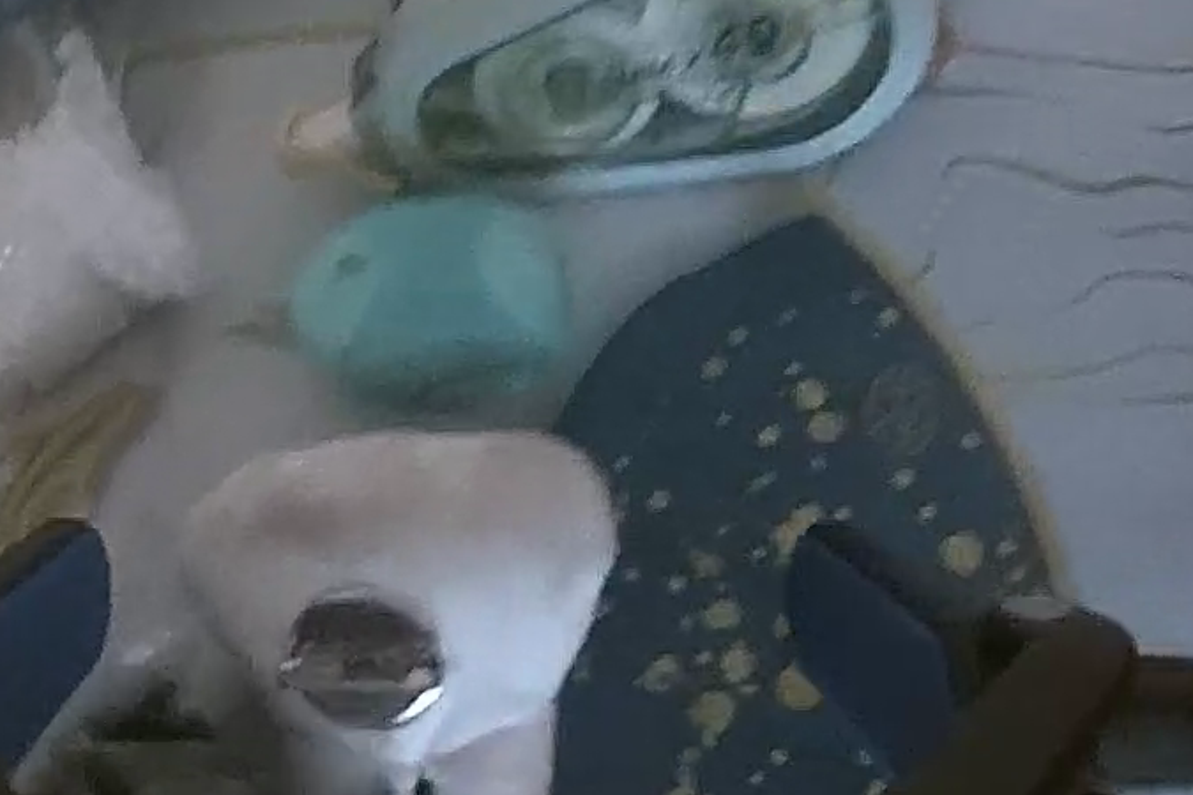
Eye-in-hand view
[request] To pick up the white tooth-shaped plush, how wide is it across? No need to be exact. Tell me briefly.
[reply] The estimated width of the white tooth-shaped plush is 2 inches.
